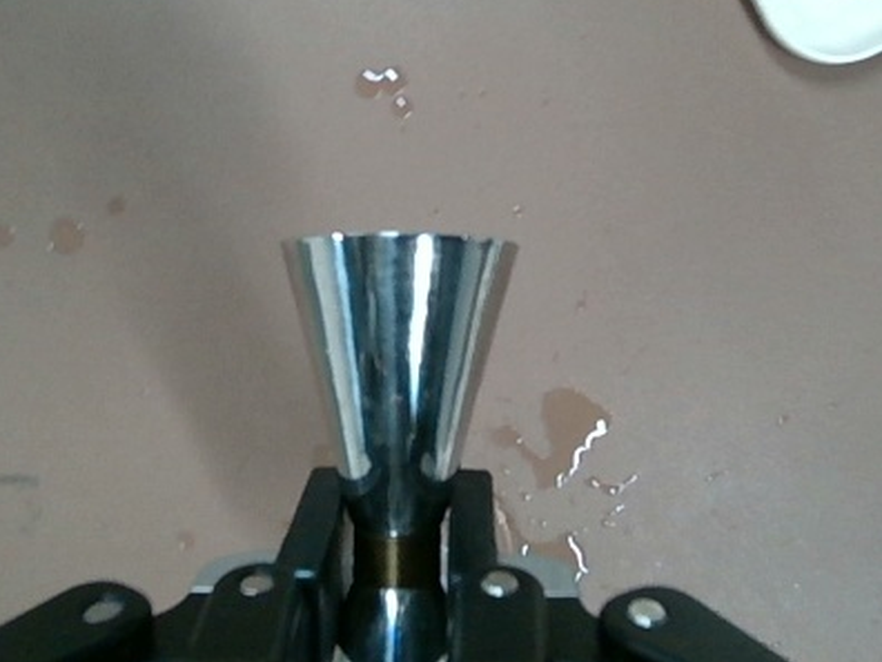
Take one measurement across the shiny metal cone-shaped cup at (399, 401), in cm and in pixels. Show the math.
Physical size ≈ 4.9 cm
Edge pixels: (399, 232), (399, 536)
Size in pixels = 536 - 232 = 304 px
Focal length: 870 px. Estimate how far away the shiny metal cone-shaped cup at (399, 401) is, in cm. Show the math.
Depth = focal length · physical size / size in pixels = 870 · 4.9 / 304 = 14.0 cm
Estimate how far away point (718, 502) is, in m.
0.373
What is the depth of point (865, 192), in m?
0.382
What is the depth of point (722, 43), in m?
0.386
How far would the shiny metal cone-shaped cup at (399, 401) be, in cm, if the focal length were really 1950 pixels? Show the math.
Depth = focal length · physical size / size in pixels = 1950 · 4.9 / 304 = 31.4 cm
